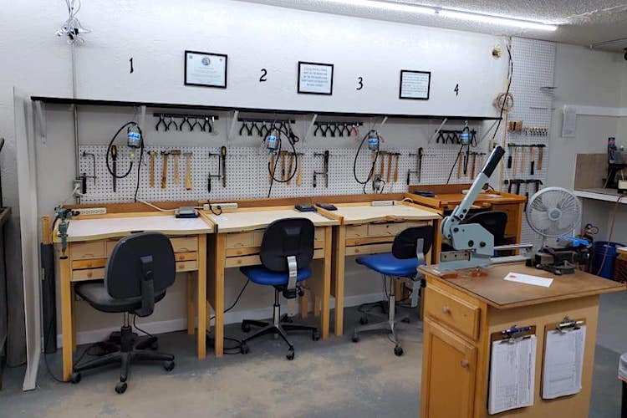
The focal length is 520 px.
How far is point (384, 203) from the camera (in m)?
4.305
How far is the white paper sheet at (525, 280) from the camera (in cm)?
231.2
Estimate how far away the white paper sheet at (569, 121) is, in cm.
530.9
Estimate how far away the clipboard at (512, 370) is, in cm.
212.7
